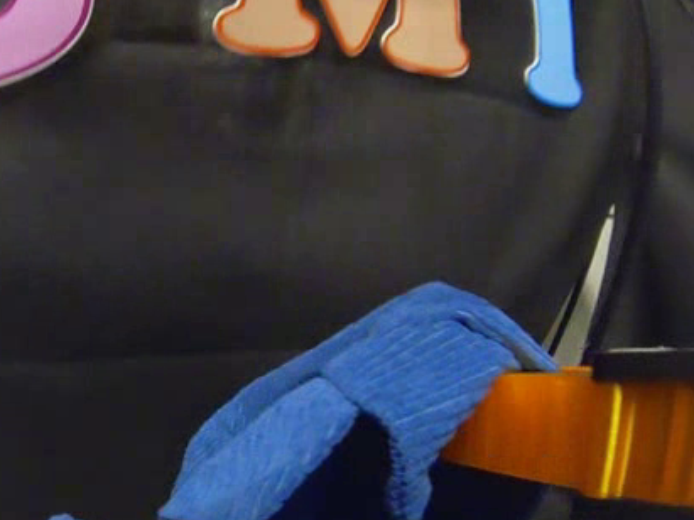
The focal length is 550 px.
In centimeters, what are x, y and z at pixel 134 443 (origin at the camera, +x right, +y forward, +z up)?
(-22.3, 52.3, -22.9)

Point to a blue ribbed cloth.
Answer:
(336, 453)

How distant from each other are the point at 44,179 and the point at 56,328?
0.16 meters

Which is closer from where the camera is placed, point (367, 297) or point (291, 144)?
point (291, 144)

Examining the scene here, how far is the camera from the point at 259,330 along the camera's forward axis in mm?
570

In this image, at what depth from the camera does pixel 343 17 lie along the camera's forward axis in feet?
1.66

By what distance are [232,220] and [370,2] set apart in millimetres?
308

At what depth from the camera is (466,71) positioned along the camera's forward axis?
2.071 ft

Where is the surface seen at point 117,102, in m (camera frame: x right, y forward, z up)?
(-0.181, 0.418, 0.160)

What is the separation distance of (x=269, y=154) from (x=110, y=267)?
7.75 inches

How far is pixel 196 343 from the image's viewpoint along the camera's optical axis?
1.732ft

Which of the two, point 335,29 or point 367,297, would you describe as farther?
point 367,297

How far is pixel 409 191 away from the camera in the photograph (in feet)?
2.05

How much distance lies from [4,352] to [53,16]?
0.35 meters

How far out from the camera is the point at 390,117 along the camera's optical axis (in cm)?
58.2

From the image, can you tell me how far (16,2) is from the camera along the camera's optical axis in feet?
1.14

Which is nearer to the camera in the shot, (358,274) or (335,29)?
(335,29)

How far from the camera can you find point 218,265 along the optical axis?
517mm
